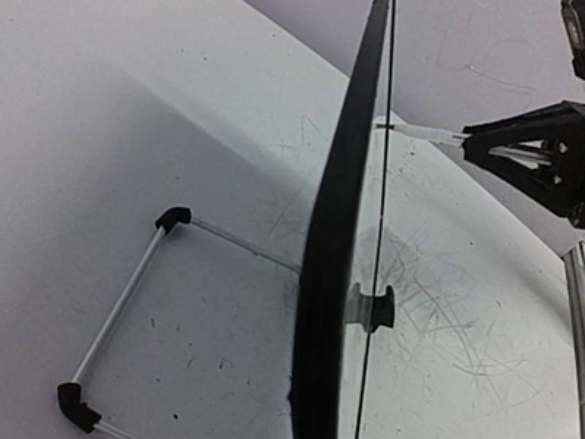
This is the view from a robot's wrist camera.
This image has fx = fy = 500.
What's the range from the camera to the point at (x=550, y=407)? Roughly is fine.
roughly 40 centimetres
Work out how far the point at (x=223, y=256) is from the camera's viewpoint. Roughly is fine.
roughly 33 centimetres
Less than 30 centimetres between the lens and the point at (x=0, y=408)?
yes
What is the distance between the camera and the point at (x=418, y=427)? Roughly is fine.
roughly 31 centimetres
